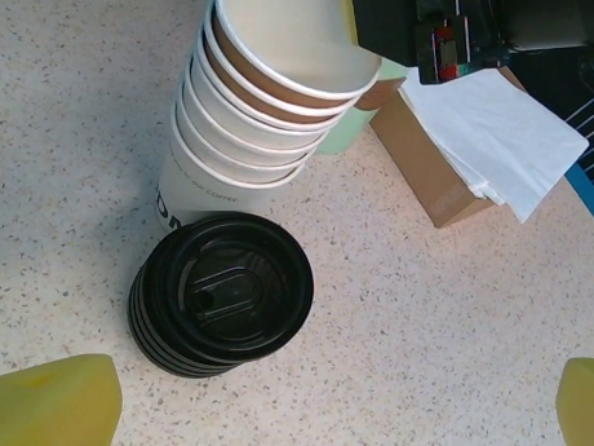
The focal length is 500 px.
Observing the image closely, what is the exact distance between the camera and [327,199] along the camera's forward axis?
0.452 meters

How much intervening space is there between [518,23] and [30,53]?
0.370 meters

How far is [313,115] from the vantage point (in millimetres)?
239

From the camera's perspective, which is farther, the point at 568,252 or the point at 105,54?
the point at 568,252

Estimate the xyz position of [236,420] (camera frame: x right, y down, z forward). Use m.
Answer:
(-0.038, 0.126, 0.332)

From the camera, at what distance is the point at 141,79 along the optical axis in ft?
1.417

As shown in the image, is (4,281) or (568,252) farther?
(568,252)

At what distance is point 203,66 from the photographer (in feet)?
0.779

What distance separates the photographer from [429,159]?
1.552 ft

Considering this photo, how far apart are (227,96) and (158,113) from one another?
206mm

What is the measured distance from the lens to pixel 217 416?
328 mm

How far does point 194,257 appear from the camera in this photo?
30.6 cm

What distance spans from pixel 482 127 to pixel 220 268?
342 mm

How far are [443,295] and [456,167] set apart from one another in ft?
0.385

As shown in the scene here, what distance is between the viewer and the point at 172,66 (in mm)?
453

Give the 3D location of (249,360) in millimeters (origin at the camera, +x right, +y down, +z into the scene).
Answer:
(-26, 75, 283)

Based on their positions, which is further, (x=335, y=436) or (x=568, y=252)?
(x=568, y=252)

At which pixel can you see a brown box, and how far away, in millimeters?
[434, 179], 476 millimeters
